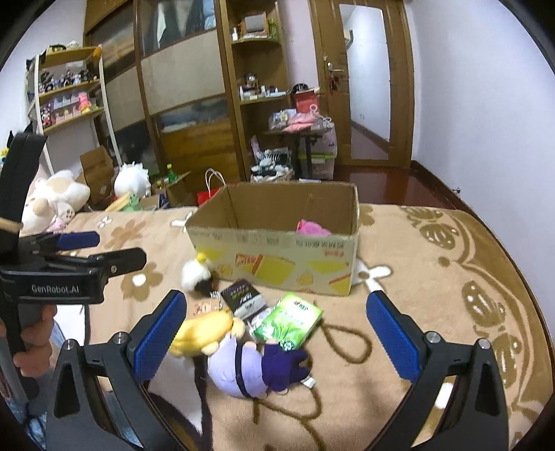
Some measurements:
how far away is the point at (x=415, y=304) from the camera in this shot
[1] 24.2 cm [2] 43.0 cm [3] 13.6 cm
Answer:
[1] 24.2 cm
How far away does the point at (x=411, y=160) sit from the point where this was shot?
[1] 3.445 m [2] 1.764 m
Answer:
[2] 1.764 m
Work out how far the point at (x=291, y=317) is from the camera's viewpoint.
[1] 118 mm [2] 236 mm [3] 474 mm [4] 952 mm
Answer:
[2] 236 mm
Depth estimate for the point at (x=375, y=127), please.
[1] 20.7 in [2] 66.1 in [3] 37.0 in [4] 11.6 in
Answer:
[2] 66.1 in
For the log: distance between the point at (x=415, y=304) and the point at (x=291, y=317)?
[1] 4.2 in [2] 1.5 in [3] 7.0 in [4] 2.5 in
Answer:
[3] 7.0 in
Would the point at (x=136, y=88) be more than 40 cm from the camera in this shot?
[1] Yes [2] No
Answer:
[1] Yes
